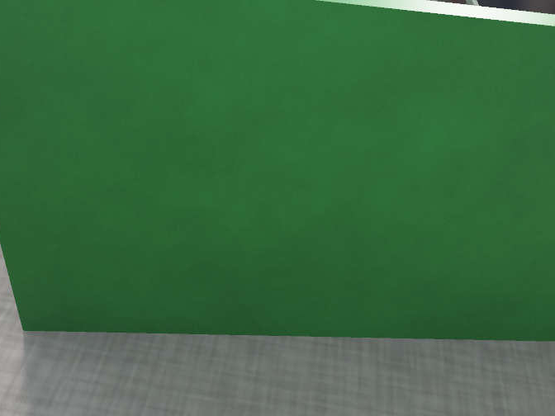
Let me know how far beyond pixel (493, 220) pixel (413, 333) sits along the viewing direction. [meters]
=> Approximately 0.068 m.
In three-dimensional space, how far apart are pixel (418, 115) and pixel (454, 59)? [meters]
=> Approximately 0.030 m.
Distance, pixel (533, 71) to pixel (493, 220)? [meters]
=> Approximately 0.091 m.
Please determine whether pixel (72, 407) is closer to the camera than pixel (99, 49).
=> No.
